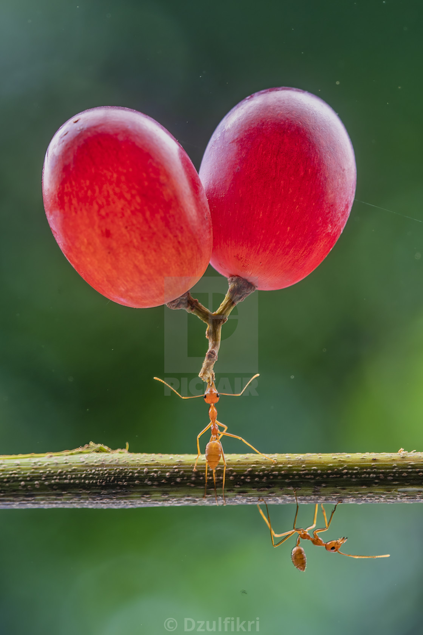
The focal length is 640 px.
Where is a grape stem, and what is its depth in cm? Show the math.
Location: (214, 319)
Opposite edges: (199, 376), (232, 275)
Size in the image = sqrt((232 - 199)^2 + (376 - 275)^2) = 106 px
Actual size: about 1.0 cm
Depth = focal length * actual size / size in the image = 640 * 1.0 / 106 = 6.0 cm
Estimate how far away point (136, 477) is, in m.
0.07
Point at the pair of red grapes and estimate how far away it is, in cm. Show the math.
Location: (205, 212)
Opposite edges: (47, 214), (354, 179)
Size in the image = sqrt((354 - 47)^2 + (214 - 179)^2) = 309 px
Actual size: about 2.9 cm
Depth = focal length * actual size / size in the image = 640 * 2.9 / 309 = 6.0 cm
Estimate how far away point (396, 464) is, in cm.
6.8
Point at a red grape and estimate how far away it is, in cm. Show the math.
Location: (278, 186)
Opposite edges: (260, 287), (293, 89)
Size in the image = sqrt((293 - 260)^2 + (287 - 89)^2) = 201 px
Actual size: about 2.0 cm
Depth = focal length * actual size / size in the image = 640 * 2.0 / 201 = 6.4 cm
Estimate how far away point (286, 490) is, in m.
0.07
